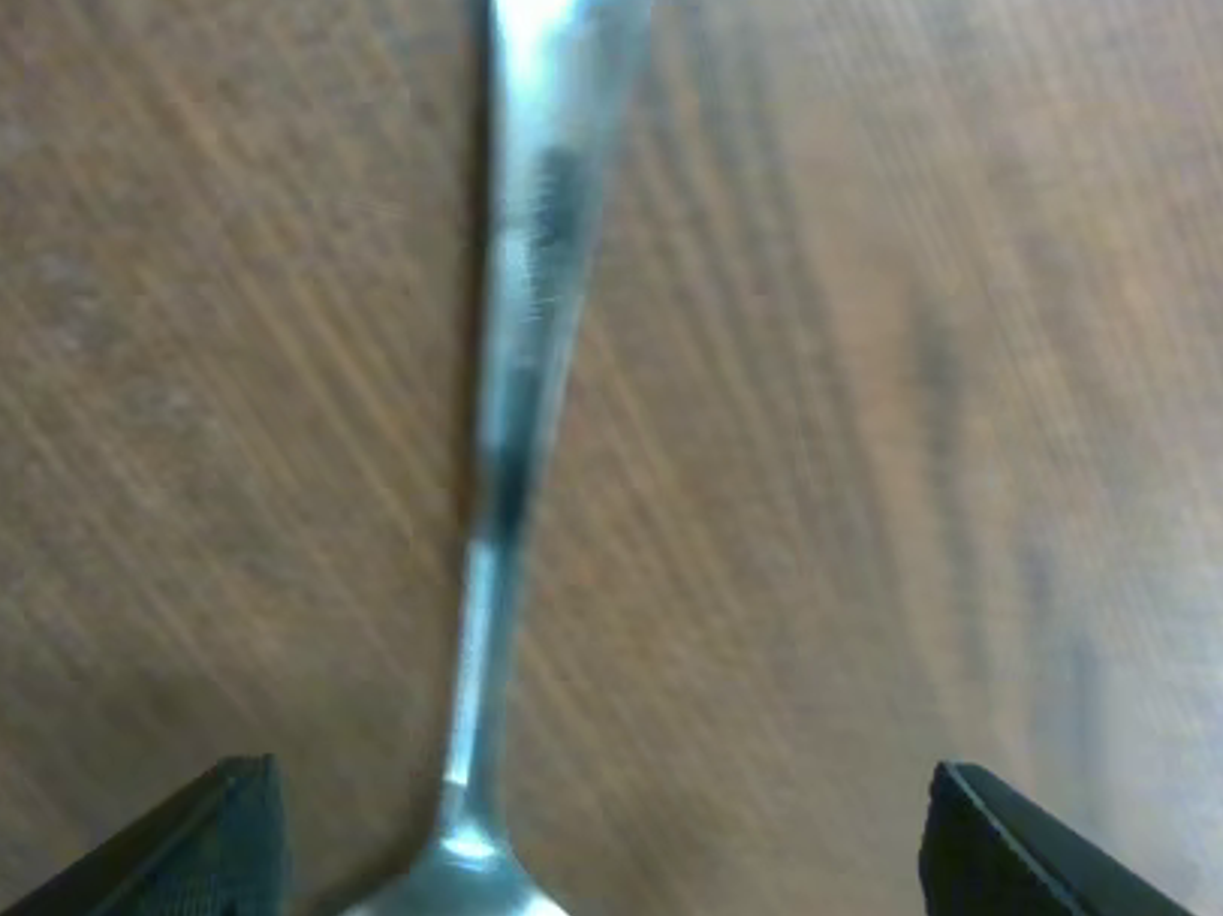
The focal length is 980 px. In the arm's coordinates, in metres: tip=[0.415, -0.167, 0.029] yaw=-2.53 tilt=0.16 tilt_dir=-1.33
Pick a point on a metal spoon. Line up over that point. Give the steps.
Metal spoon: pixel (498, 483)
Spot straight below the gripper: (578, 632)
Offset right in the picture ≈ -0.010 m
Offset up in the picture ≈ 0.022 m
Picture right, in the arm's axes = (cos(yaw), sin(yaw)) = (cos(-2.53), sin(-2.53)) = (-0.819, -0.574)
Picture up, in the arm's axes = (-sin(yaw), cos(yaw)) = (0.574, -0.819)
Move = offset right * picture right + offset up * picture up = -0.010 * (-0.819, -0.574) + 0.022 * (0.574, -0.819) = (0.021, -0.012) m
Target = tip + move = (0.415, -0.167) + (0.021, -0.012) = (0.436, -0.179) m
Length of the move = sqrt(0.021^2 + (-0.012)^2) = 0.024 m
Already lined up (within 0.02 m)? 0.024 >= 0.02, so no
